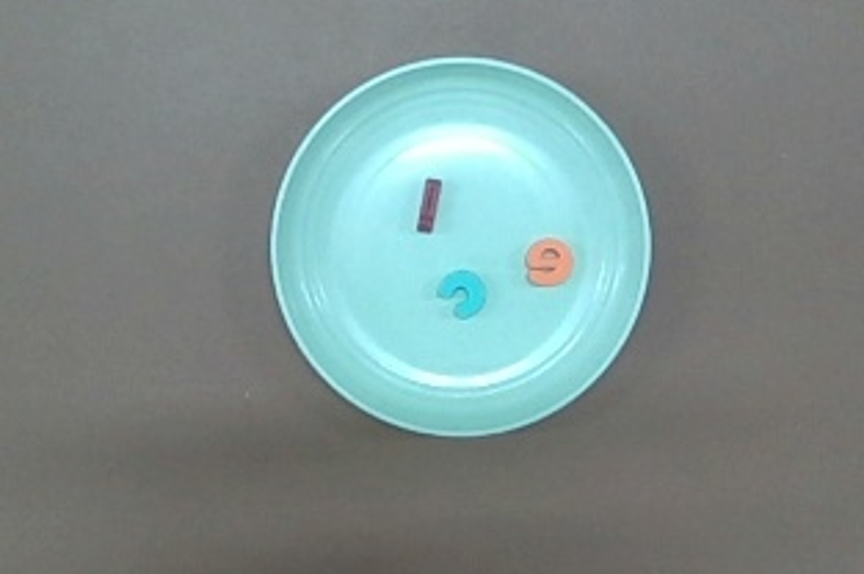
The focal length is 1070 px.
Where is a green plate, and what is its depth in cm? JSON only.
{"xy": [360, 315], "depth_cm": 57.8}
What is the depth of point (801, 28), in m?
0.57
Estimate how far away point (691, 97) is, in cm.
57.5
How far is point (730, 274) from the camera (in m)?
0.59
